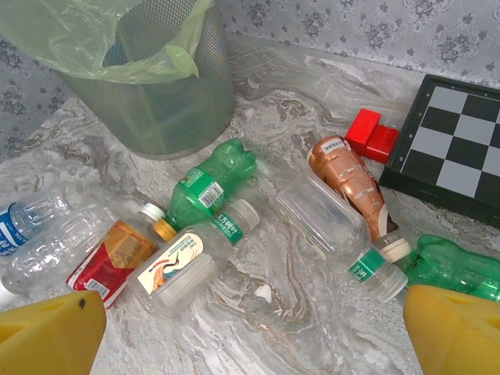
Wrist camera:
Measured left/right from the fingertips, the copper-brown bottle at pixel [348, 176] sits 11 cm to the right.
The copper-brown bottle at pixel [348, 176] lies ahead of the gripper tips, along the gripper axis, by 26 cm.
